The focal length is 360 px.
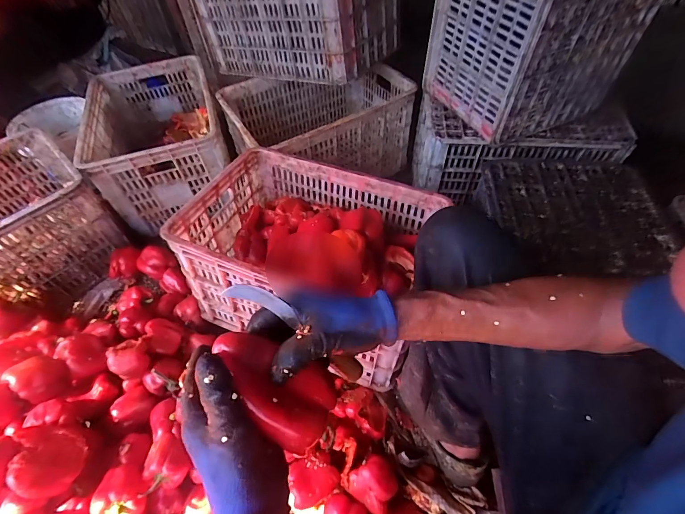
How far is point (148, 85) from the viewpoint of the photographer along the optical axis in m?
1.288

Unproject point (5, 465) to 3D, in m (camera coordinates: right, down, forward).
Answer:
(-0.531, 0.327, 0.559)

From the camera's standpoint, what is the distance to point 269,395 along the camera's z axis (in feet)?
1.039

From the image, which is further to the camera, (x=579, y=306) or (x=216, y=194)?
(x=216, y=194)

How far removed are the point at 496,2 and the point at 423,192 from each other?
37.9 centimetres

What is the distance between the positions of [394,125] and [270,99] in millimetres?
431

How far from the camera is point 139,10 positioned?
1.865m

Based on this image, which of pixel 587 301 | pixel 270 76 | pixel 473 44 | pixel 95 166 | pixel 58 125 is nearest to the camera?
pixel 587 301

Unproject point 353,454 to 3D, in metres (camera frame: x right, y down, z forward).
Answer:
(0.021, 0.379, 0.683)

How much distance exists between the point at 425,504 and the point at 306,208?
685 millimetres

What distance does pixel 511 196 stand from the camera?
774 mm

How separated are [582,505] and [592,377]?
5.20 inches

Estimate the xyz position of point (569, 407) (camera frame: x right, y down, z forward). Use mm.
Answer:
(256, 170, 401)

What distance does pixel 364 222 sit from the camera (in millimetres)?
762

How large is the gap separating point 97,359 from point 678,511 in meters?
0.899

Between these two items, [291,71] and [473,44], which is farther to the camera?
[291,71]

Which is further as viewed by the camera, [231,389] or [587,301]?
[587,301]

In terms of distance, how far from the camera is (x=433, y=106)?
0.986 metres

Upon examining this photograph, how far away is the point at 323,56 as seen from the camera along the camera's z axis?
36.94 inches

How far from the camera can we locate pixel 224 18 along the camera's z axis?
105.4cm

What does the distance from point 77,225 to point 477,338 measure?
39.38 inches

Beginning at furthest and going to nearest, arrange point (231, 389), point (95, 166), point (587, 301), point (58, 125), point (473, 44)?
point (58, 125) > point (95, 166) > point (473, 44) > point (587, 301) > point (231, 389)

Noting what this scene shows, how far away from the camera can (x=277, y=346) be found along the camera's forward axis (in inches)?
13.78
